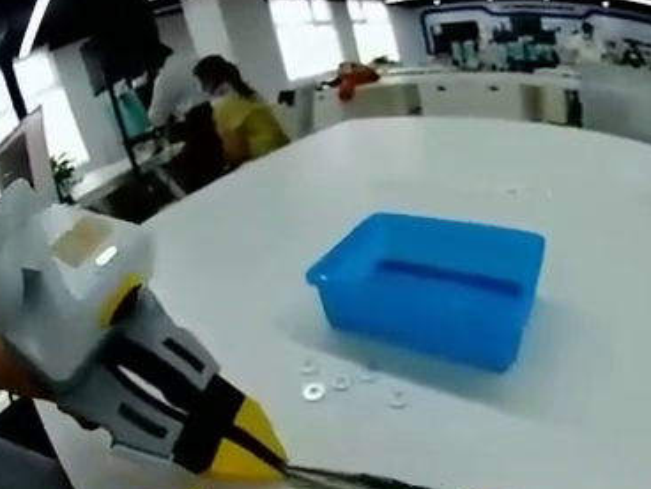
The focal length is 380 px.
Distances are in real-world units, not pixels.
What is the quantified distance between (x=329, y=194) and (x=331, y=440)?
1.449ft

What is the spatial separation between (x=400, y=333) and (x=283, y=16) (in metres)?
5.89

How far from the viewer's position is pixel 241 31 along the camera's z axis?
365.6cm

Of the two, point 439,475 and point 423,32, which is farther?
point 423,32

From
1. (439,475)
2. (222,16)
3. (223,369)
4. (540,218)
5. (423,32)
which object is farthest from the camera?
(423,32)

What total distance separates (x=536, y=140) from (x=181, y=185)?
2.13m

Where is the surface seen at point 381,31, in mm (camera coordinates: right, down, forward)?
(917, -3754, 5695)

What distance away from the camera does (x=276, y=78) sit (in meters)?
4.29

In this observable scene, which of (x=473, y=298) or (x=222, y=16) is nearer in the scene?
(x=473, y=298)

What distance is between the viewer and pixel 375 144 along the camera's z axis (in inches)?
33.46

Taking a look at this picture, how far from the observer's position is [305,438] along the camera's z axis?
0.707 ft

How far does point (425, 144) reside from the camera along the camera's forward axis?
2.578 feet

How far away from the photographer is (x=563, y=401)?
191 mm

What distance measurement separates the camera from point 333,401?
238 mm

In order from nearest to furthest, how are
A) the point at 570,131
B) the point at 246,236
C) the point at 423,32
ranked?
the point at 246,236
the point at 570,131
the point at 423,32

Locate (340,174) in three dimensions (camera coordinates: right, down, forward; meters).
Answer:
(0.027, -0.131, 0.688)

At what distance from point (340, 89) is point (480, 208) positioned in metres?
2.90

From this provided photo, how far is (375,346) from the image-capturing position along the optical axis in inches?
10.96

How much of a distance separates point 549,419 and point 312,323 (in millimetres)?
207

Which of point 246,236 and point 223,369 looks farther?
point 246,236

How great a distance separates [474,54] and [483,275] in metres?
5.59

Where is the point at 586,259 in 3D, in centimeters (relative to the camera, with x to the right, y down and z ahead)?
(26.7, 0.3, 31.8)

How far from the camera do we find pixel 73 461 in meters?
0.22
